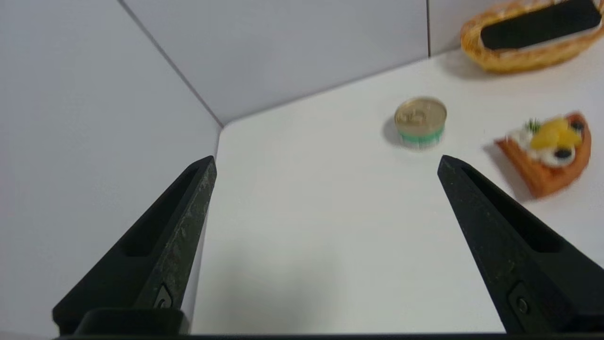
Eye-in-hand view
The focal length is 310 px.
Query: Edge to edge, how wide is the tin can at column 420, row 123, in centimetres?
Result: 6.6 centimetres
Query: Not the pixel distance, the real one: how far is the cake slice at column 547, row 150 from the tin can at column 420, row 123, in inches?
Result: 5.5 inches
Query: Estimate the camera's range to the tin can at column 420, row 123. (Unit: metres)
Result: 0.398 metres
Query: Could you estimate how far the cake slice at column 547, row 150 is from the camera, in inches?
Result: 12.1 inches
